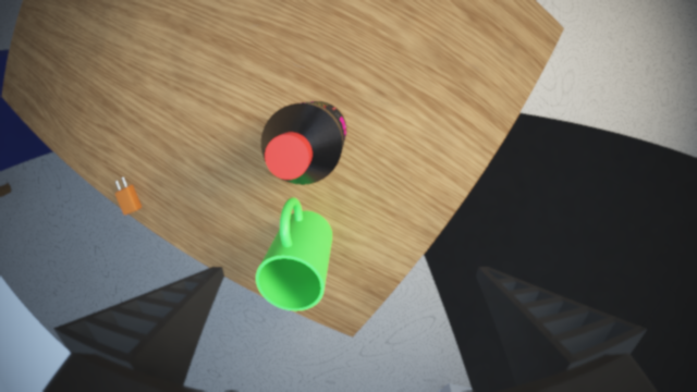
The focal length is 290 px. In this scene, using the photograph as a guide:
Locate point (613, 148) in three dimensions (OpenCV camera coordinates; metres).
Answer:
(0.552, -0.099, 0.409)

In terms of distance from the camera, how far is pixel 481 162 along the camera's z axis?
34.5cm

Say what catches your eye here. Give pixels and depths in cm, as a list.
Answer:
- mug [304,246]: 29.0 cm
- plug [127,198]: 35.7 cm
- bottle [295,148]: 18.2 cm

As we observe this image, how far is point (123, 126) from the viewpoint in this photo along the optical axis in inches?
13.24

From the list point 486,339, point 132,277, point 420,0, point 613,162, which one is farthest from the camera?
point 132,277

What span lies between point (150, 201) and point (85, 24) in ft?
1.130

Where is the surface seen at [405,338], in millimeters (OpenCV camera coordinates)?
(371, 921, 1677)

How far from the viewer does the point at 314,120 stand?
0.210m

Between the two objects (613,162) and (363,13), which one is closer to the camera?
(363,13)

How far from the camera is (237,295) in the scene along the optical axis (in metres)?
1.594

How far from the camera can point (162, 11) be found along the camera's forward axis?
0.280 m

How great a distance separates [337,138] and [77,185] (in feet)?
7.316

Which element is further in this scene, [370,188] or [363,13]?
[370,188]

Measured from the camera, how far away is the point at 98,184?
0.370m

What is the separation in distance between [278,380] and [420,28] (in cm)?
239.2

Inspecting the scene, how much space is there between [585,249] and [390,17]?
513mm

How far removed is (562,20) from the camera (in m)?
0.999

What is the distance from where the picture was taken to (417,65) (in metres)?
0.308
